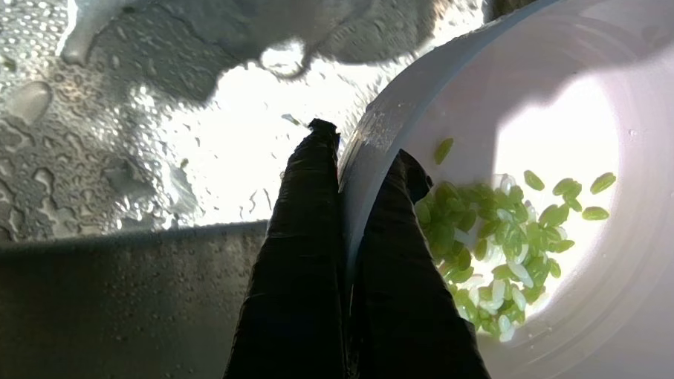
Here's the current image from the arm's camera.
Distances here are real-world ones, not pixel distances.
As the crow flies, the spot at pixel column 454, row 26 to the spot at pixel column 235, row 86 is 0.174 metres.
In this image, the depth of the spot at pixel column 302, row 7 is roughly 0.356 metres.
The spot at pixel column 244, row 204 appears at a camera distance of 0.409 metres.
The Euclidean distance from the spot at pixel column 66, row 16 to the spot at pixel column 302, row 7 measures 0.169 metres.
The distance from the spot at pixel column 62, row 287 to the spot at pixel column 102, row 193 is 0.082 metres.
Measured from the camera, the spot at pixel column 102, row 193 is 0.383 metres away.
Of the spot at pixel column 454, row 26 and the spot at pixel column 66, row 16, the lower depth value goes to the spot at pixel column 66, row 16.
